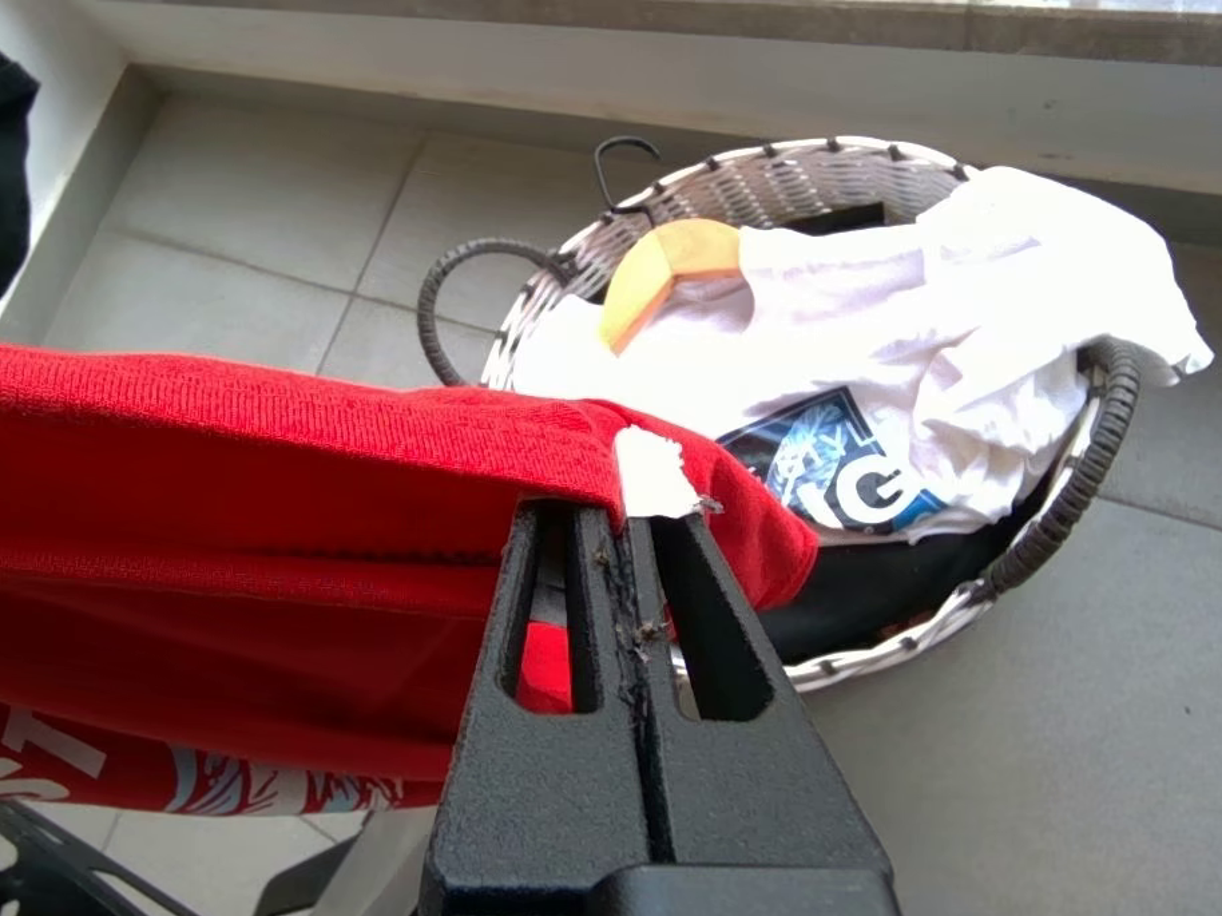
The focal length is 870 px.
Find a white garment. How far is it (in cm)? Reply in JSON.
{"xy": [936, 312], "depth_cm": 47.8}
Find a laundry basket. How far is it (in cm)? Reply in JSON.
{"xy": [770, 185], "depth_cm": 58.5}
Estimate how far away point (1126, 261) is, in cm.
43.4
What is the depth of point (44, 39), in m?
1.278
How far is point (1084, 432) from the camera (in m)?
0.433
